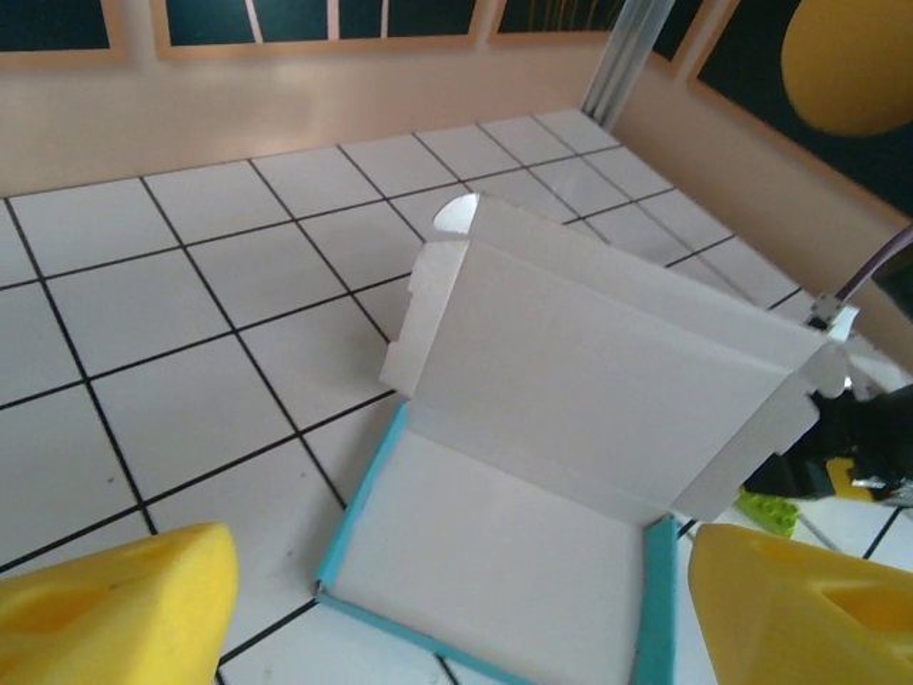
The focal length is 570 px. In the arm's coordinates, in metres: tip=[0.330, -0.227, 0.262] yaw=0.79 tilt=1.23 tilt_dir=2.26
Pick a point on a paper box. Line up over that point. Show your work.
Paper box: at (597, 393)
Spot straight below the gripper: below the image
Gap right in the image ≈ 0.127 m
Gap up in the image ≈ 0.173 m
Image right, in the arm's axes = (cos(yaw), sin(yaw)) = (cos(0.79), sin(0.79)) = (0.704, 0.710)
Image up, in the arm's axes = (-sin(yaw), cos(yaw)) = (-0.710, 0.704)
Move = gap right × image right + gap up × image up = 0.127 × (0.704, 0.710) + 0.173 × (-0.710, 0.704) = (-0.033, 0.212) m
Goal = tip + move = (0.330, -0.227) + (-0.033, 0.212) = (0.297, -0.015) m
Length of the move = √((-0.033)² + 0.212²) = 0.215 m
Already lined up (within 0.02 m)? 0.215 ≥ 0.02, so no
